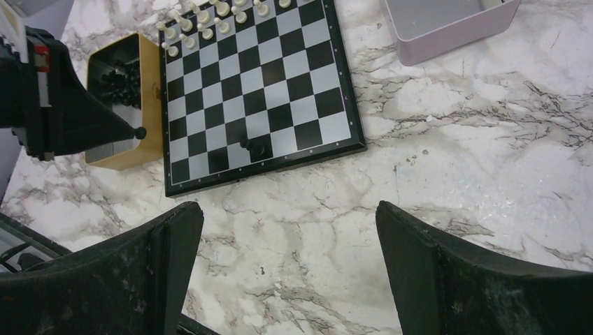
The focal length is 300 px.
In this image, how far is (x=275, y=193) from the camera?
0.377 metres

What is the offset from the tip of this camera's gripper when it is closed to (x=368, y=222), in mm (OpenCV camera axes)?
(82, 39, 181)

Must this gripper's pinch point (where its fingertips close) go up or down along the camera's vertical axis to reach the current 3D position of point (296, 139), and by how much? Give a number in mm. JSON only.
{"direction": "up", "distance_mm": 54}

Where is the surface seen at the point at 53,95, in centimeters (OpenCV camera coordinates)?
(-20.1, -6.1, 24.6)

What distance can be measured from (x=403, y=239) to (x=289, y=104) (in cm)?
28.7

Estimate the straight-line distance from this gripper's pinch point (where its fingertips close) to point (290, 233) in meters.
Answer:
0.219

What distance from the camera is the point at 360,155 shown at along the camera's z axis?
13.62 inches

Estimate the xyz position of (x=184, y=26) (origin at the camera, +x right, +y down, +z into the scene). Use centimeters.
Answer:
(-17.2, -21.5, 45.4)

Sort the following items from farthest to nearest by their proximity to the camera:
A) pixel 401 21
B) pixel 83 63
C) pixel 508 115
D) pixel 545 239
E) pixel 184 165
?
pixel 83 63, pixel 184 165, pixel 401 21, pixel 508 115, pixel 545 239

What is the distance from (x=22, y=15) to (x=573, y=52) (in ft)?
1.520

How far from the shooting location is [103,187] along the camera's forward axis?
0.494 metres

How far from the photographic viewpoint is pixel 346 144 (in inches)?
13.26

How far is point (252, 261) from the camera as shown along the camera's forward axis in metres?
0.373

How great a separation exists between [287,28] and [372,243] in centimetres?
28.7

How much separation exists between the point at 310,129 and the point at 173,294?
267 millimetres

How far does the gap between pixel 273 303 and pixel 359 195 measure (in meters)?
0.162

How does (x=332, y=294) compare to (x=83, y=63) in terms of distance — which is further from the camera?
(x=83, y=63)

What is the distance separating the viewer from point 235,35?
422 millimetres

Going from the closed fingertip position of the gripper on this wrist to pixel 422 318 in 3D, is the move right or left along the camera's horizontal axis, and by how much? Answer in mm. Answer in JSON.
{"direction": "right", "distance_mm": 44}

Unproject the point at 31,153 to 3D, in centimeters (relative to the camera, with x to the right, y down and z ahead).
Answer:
(-22.0, -1.3, 24.8)

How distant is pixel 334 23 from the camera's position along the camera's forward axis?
14.55 inches

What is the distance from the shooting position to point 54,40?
23.9 cm

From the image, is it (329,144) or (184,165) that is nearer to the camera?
(329,144)

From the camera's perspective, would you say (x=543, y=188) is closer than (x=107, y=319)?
No

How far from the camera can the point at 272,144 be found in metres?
0.371

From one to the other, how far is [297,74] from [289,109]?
0.152ft

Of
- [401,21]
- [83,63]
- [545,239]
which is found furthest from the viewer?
[83,63]
